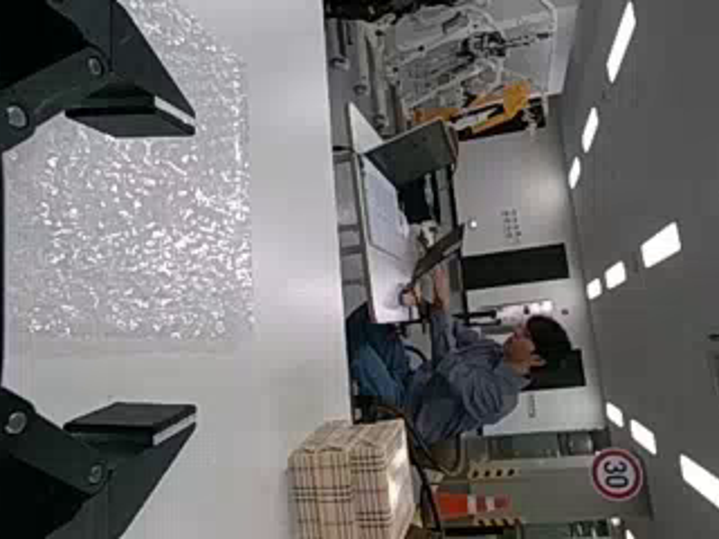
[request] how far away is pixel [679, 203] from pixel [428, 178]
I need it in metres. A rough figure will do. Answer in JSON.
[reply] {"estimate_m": 3.75}
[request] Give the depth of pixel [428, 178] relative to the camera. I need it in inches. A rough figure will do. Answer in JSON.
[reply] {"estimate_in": 71}
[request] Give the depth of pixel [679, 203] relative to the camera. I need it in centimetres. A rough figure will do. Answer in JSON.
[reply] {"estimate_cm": 431}
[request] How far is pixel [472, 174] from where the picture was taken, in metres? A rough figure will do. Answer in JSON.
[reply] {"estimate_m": 8.50}
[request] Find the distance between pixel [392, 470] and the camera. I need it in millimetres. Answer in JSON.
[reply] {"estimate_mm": 469}
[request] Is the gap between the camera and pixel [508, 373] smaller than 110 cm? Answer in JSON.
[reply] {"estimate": false}
